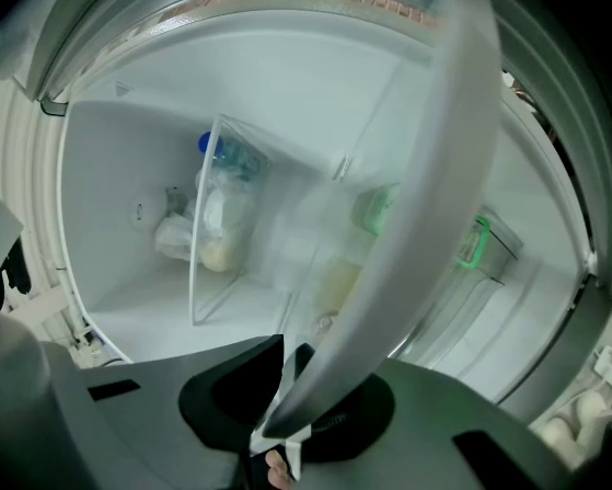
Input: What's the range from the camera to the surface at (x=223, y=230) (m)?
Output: 0.335 m.
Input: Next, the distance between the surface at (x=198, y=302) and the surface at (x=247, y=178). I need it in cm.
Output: 34.3 cm.
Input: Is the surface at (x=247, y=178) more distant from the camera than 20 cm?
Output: Yes.
